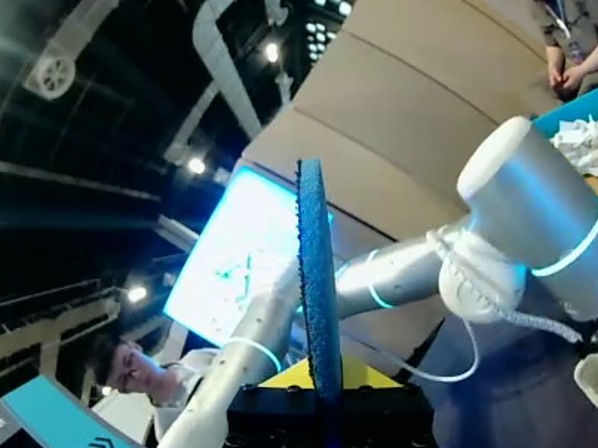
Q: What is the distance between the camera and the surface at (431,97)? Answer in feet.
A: 7.2
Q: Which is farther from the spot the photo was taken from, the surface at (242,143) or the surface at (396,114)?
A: surface at (242,143)
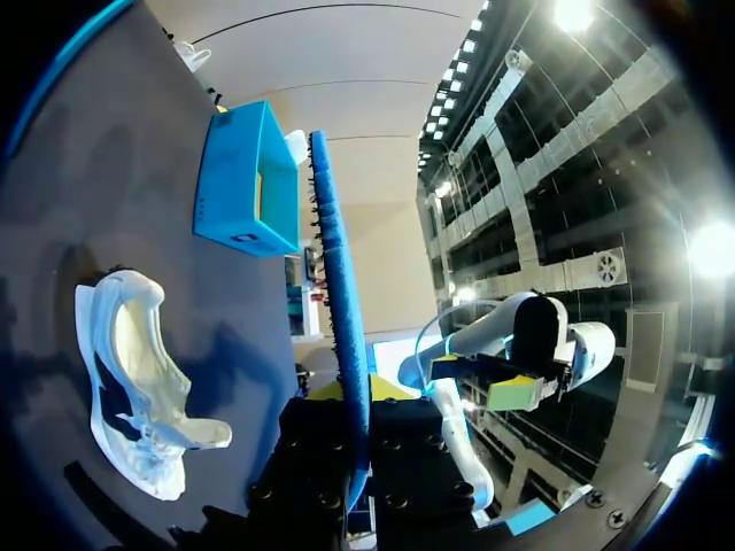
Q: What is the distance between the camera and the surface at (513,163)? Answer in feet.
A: 13.3
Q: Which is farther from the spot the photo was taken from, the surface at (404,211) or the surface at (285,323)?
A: surface at (404,211)
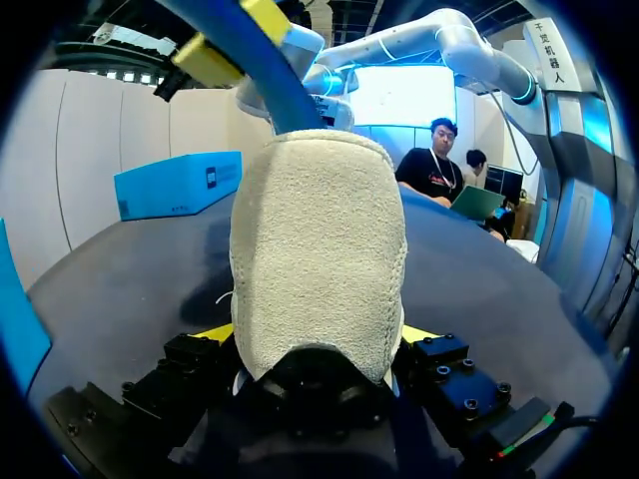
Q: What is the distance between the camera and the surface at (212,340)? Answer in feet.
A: 0.3
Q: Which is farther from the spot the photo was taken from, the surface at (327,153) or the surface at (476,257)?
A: surface at (476,257)
